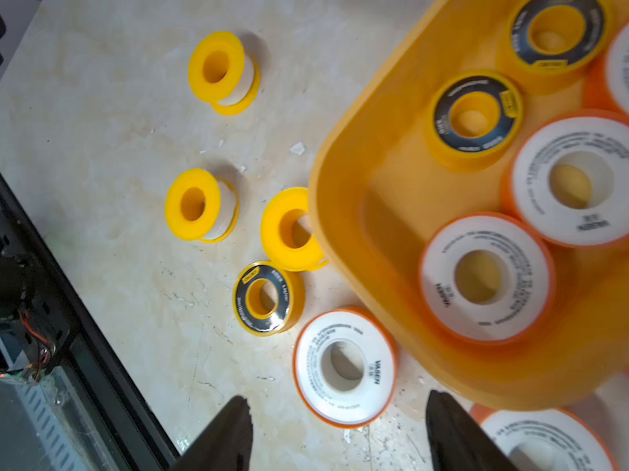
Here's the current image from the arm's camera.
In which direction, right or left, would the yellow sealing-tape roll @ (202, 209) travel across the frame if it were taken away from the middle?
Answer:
Left
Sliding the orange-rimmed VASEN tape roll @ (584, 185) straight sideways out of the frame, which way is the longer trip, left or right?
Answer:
Left
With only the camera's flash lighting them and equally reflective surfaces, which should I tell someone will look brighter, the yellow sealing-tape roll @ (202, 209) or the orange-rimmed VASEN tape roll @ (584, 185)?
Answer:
The orange-rimmed VASEN tape roll
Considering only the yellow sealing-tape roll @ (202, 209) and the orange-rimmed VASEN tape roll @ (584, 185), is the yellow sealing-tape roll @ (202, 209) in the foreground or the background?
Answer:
The background
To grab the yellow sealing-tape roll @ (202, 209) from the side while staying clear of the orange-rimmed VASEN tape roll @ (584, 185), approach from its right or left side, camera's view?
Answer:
Left
